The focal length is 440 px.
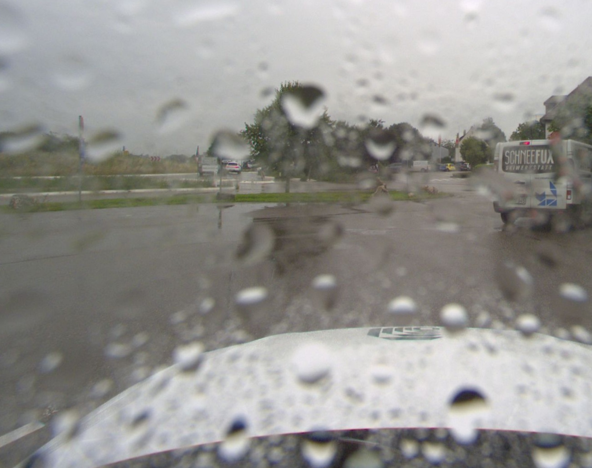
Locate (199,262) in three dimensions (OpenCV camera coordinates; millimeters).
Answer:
(-1333, 375, 7209)

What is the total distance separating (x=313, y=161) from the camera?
22.5 meters

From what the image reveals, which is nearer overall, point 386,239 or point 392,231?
point 386,239

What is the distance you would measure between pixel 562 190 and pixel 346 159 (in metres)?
44.1

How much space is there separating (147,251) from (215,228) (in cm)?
249

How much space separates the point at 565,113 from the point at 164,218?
3255 centimetres

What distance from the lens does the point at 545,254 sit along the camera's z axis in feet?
28.0

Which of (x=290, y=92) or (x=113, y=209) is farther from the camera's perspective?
(x=290, y=92)

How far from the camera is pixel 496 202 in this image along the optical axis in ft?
30.0

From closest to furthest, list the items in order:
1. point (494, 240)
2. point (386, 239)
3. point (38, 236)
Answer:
point (494, 240)
point (386, 239)
point (38, 236)

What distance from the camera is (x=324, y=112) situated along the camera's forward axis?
2232 centimetres

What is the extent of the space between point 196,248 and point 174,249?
0.35 meters

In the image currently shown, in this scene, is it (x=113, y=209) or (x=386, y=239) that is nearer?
(x=386, y=239)

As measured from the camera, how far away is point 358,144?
4566 centimetres

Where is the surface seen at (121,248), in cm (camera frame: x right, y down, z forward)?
(-285, 17, 860)

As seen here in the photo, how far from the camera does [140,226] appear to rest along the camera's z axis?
37.0 ft

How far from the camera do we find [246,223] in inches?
456

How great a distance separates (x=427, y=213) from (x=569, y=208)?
4778 mm

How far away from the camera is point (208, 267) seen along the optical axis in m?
6.96

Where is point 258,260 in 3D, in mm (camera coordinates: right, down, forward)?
(-478, 367, 7079)

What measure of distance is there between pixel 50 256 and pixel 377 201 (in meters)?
11.9

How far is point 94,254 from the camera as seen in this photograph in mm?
8307

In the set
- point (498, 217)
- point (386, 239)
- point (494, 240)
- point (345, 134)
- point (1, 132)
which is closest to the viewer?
point (494, 240)
